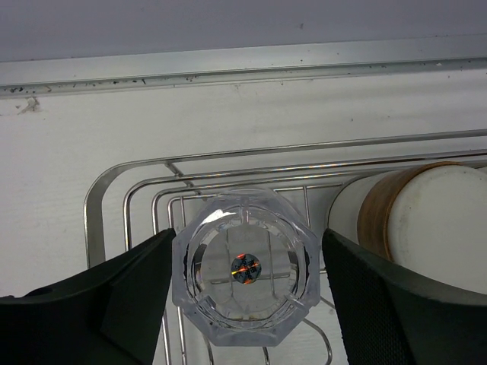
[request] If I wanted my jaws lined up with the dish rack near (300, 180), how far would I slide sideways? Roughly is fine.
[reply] Seen from the wrist camera, the dish rack near (300, 180) is offset from the fingertips by 4 centimetres right.
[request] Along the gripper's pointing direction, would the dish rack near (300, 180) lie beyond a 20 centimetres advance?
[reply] no
